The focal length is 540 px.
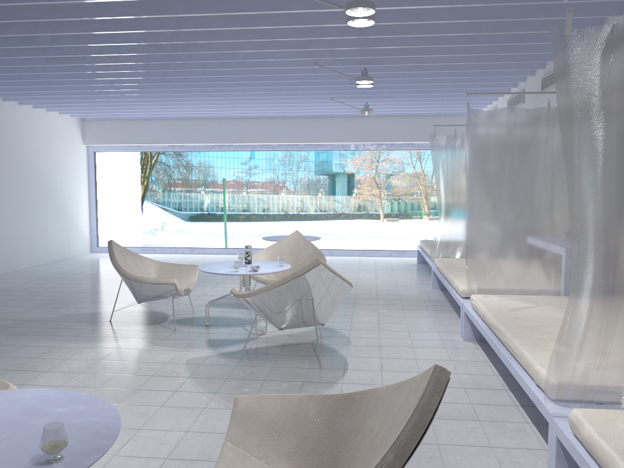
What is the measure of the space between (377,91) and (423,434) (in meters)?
6.29

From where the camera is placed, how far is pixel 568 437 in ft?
6.66

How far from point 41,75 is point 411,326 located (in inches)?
195

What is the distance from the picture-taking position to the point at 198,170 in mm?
11495

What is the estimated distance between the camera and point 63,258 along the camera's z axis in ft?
30.4

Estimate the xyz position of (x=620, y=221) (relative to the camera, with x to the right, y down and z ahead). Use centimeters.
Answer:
(122, -5, 214)

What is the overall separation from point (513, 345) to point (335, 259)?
6.32 m

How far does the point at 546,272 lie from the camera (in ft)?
14.1

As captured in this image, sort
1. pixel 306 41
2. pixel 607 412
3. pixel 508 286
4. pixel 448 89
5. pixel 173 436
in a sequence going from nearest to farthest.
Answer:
pixel 607 412 → pixel 173 436 → pixel 508 286 → pixel 306 41 → pixel 448 89

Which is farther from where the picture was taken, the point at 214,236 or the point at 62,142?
the point at 214,236

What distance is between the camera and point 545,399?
2.24 meters

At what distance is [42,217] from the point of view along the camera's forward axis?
867cm

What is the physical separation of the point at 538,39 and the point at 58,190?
772 centimetres

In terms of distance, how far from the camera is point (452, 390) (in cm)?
330

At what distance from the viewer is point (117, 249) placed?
494 centimetres

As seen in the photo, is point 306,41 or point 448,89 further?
point 448,89

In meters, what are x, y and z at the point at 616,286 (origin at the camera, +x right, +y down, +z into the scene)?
(1.22, 0.21, 2.16)

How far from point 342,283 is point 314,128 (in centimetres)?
594

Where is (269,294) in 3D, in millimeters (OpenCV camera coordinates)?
(-295, 412, 3708)

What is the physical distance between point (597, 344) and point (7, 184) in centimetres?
800

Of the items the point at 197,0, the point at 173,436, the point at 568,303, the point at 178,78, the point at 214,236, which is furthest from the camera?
the point at 214,236

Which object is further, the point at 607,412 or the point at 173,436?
the point at 173,436

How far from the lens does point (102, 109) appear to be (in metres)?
8.65
